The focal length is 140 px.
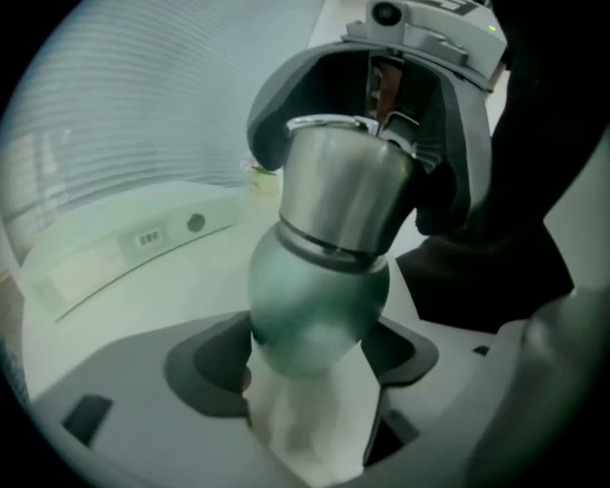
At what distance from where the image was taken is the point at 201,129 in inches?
12.57

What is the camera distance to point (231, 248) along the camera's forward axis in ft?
0.648

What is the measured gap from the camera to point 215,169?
17.73 inches

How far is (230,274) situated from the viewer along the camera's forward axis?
6.08 inches

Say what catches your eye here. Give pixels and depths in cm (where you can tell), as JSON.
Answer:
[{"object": "cup", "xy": [319, 299], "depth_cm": 4.5}, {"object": "lid", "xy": [342, 181]}]

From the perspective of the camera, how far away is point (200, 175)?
40.3cm

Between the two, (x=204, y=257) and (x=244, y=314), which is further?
(x=204, y=257)

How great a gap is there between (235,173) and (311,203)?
0.661 metres

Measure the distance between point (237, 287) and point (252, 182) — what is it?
18.61 inches

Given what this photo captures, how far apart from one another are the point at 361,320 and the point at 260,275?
43mm

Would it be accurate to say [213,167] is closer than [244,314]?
No

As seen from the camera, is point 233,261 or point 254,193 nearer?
point 233,261

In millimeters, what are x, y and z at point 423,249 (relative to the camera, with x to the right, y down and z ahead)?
(211, 12, 215)

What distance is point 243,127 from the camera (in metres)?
0.462

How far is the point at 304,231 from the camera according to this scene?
4.7 centimetres

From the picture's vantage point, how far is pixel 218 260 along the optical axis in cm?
17.0

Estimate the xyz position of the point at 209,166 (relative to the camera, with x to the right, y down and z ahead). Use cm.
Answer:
(-34.2, -27.1, 41.9)

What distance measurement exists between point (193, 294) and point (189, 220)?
4.37 inches
